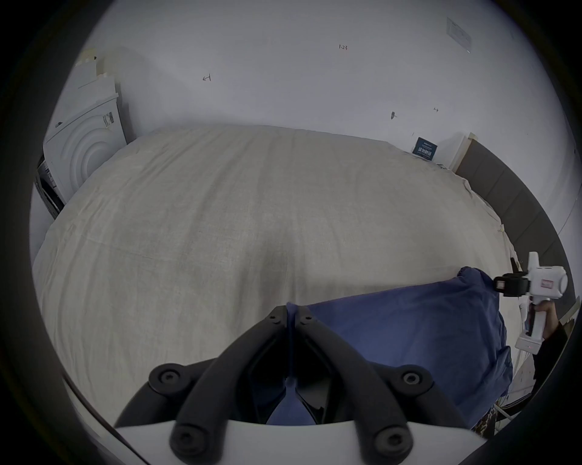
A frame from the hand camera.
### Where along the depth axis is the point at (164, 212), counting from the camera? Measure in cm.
28.5 cm

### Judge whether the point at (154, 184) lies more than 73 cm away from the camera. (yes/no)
no

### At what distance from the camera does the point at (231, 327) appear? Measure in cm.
18.5 cm

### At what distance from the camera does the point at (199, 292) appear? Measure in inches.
8.1 in

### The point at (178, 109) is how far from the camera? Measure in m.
0.664 m

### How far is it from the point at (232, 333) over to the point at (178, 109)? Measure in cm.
111.5 cm

